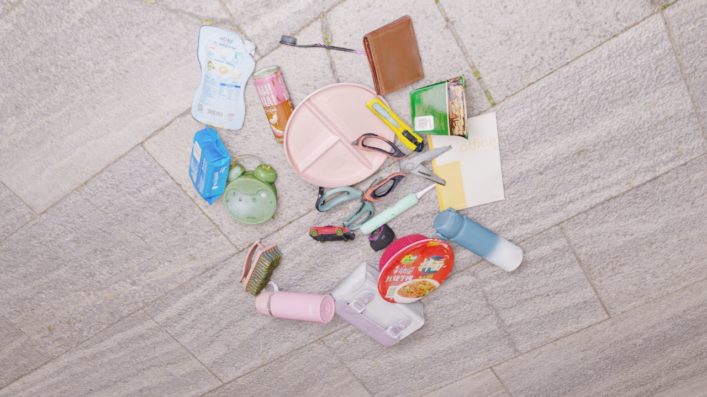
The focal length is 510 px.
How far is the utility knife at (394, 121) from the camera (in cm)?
99.5
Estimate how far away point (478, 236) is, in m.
1.091
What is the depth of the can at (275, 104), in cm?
100.2
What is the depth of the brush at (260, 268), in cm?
120.5
